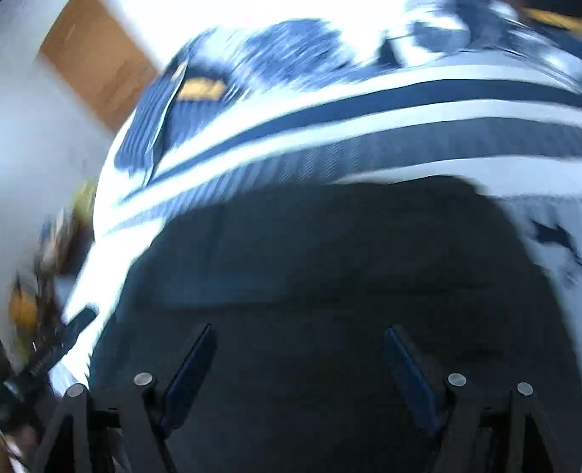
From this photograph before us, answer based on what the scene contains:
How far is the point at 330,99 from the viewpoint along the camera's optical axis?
1.661ft

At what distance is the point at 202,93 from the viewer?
0.77 meters

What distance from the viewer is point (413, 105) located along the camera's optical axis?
1.238ft

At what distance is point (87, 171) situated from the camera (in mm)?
1659

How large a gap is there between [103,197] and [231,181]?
865 millimetres

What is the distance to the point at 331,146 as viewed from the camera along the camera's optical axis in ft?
1.30

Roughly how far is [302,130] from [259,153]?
9.3cm

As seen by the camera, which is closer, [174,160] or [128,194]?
[174,160]

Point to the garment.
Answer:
(335, 253)

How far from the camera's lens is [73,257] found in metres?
1.28

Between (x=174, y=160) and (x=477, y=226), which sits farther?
(x=174, y=160)

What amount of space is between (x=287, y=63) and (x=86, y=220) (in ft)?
5.33

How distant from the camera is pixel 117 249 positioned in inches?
22.96

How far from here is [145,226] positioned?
557 millimetres

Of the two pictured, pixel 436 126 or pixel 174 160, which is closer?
pixel 436 126

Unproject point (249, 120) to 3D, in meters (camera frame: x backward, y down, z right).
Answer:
(-0.628, -0.303, -0.108)

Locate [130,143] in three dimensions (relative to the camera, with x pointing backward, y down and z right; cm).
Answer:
(-81.1, -36.4, -60.8)

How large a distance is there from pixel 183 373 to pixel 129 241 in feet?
1.98
